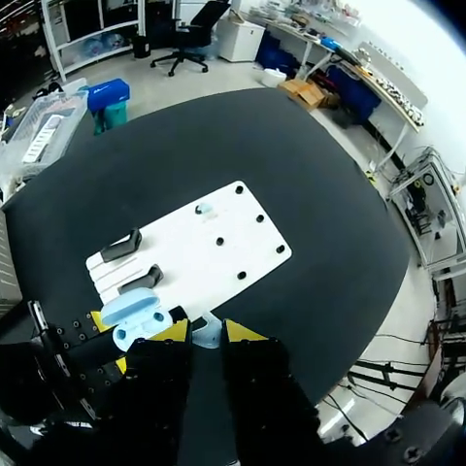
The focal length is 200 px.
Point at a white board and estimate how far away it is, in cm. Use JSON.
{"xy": [200, 269], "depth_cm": 29.8}
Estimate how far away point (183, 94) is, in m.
1.516
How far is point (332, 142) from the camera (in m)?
0.447
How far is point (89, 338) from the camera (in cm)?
13.5
